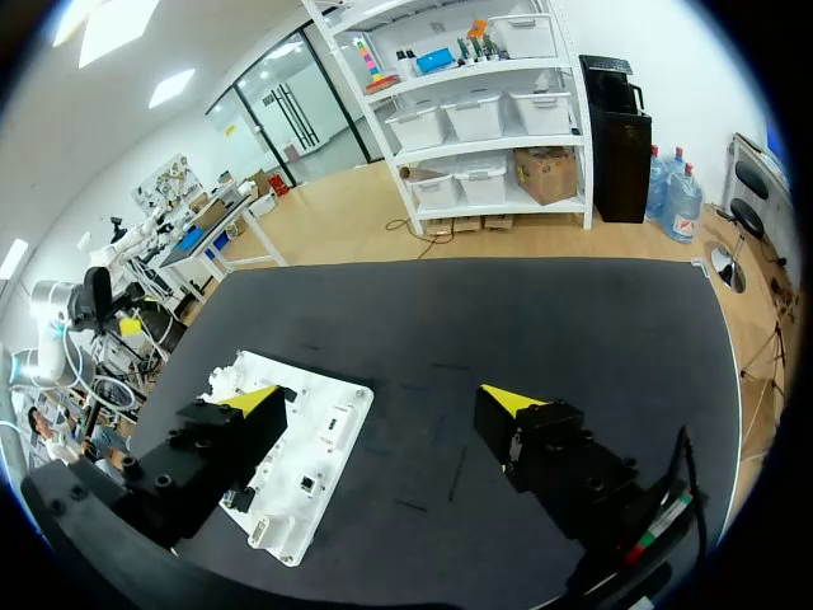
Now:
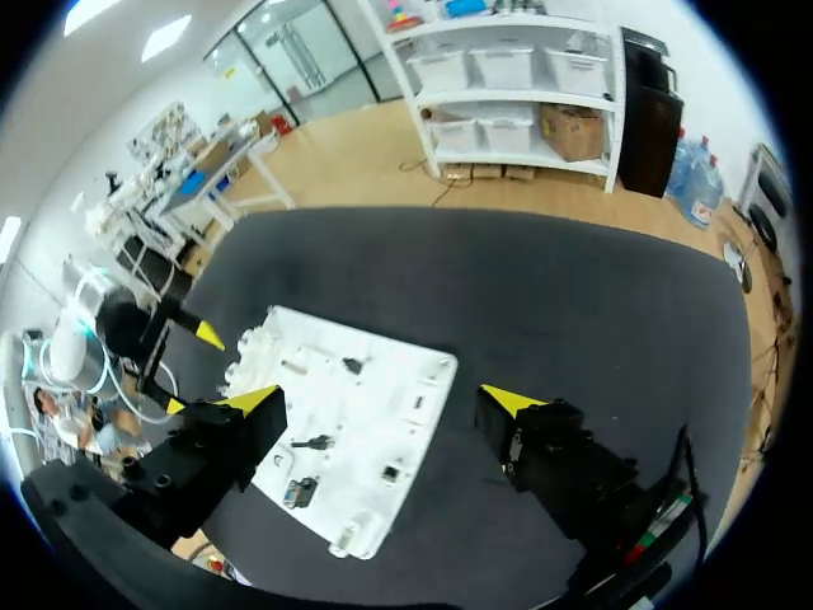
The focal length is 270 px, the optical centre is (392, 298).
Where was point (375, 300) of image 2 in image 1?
[317, 343]
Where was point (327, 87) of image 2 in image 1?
[321, 147]
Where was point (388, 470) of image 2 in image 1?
[305, 481]
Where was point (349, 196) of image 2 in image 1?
[339, 256]
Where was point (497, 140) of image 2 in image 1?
[473, 192]
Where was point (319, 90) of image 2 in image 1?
[314, 151]
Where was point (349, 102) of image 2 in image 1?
[342, 162]
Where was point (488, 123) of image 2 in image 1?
[463, 177]
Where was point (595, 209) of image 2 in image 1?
[574, 247]
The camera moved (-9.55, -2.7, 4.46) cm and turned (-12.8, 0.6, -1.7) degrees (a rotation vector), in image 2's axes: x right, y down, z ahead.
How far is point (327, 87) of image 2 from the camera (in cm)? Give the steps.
Same point in image 1: (321, 147)
Lens distortion: too large to triangulate
Depth by eye ~ 241.3 cm
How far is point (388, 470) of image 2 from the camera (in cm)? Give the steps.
Same point in image 1: (305, 481)
Lens distortion: too large to triangulate
Depth by eye ~ 21.7 cm
